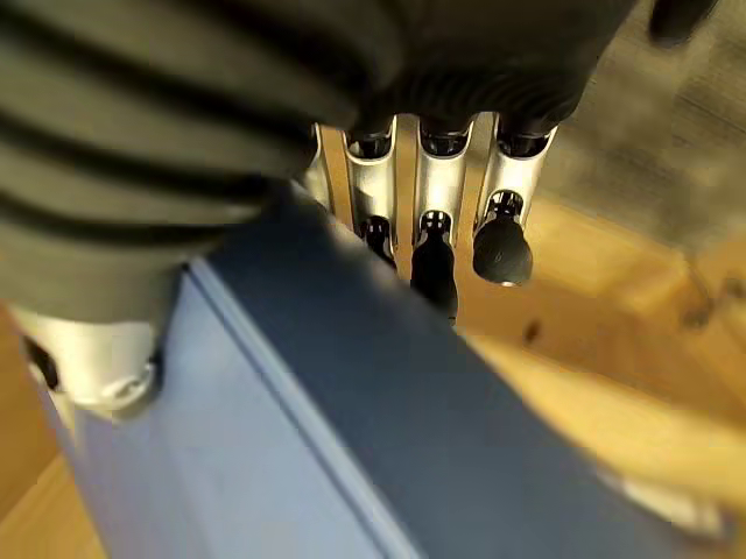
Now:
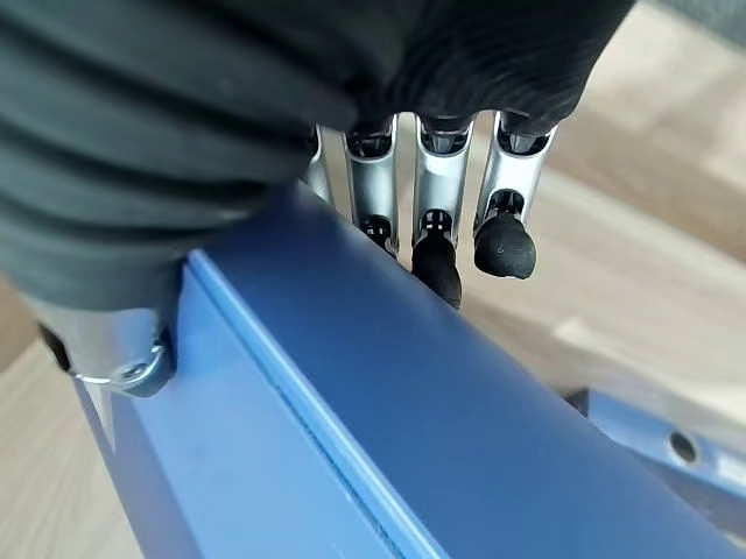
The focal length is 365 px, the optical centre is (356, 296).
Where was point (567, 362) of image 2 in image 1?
hidden
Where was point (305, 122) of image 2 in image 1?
on the gripper
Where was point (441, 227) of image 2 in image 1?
on the gripper
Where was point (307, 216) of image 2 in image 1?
on the gripper
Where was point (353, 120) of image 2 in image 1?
on the gripper
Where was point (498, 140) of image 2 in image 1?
on the gripper
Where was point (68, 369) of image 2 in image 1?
on the gripper
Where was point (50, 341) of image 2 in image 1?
on the gripper
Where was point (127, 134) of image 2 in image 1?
on the gripper
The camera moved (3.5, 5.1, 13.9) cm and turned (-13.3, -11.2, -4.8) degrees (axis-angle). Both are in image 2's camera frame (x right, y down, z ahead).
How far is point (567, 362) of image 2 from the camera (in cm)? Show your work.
Match in image 1: hidden, so can't triangulate
Estimated depth ≈ 31.4 cm
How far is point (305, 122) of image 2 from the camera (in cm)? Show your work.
Match in image 1: it moves with the camera, so can't triangulate
Estimated depth ≈ 6.5 cm
